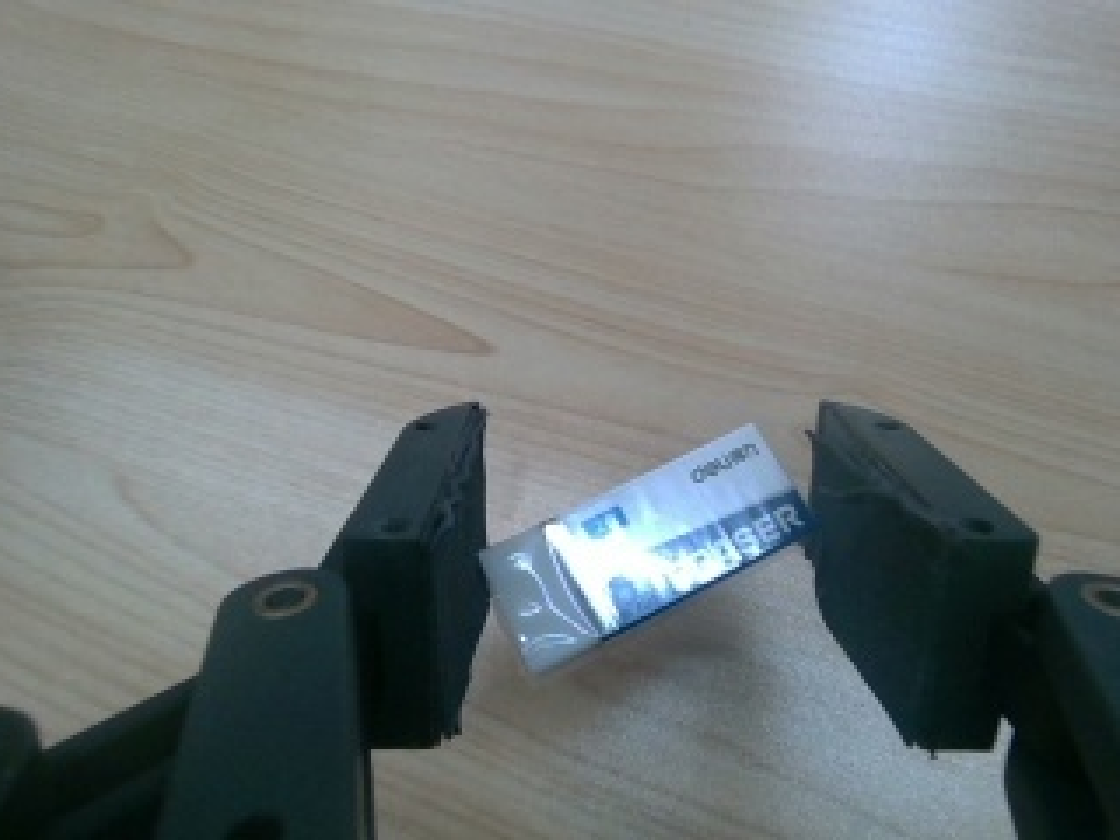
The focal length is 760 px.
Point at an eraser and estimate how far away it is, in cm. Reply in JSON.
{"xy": [649, 547], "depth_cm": 9.2}
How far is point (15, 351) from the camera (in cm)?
15.7
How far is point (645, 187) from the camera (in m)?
0.179
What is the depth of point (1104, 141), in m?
0.186
